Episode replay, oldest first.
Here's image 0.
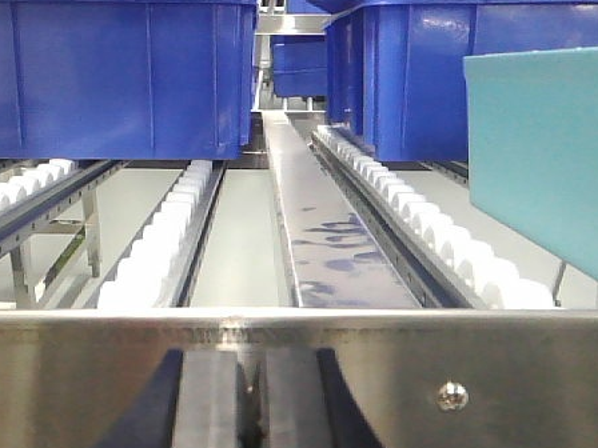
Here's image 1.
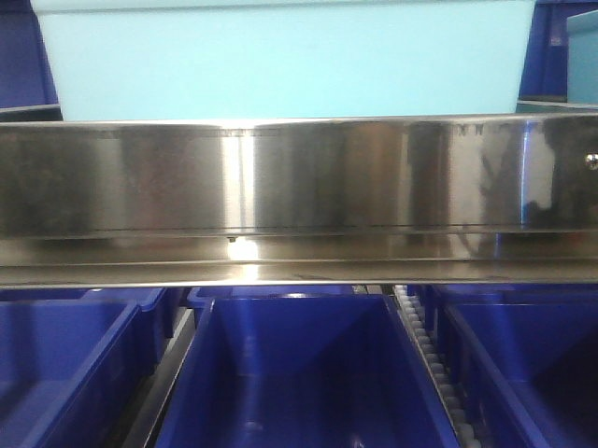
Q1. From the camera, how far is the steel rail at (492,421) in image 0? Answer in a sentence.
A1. From where the picture was taken, the steel rail at (492,421) in image 0 is about 20.9 cm away.

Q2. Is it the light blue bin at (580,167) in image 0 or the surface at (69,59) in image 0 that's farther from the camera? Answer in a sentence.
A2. Looking at the light blue bin at (580,167) in image 0 and the surface at (69,59) in image 0, the one further back is the surface at (69,59) in image 0.

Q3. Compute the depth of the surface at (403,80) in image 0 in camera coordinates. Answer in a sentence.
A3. The surface at (403,80) in image 0 is at a depth of 67.5 cm.

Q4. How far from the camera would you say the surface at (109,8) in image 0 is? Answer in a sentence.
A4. The picture puts the surface at (109,8) in image 0 at a depth of 63.3 cm.

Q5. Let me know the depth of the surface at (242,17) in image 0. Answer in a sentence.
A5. The surface at (242,17) in image 0 sits 65.7 cm from the camera.

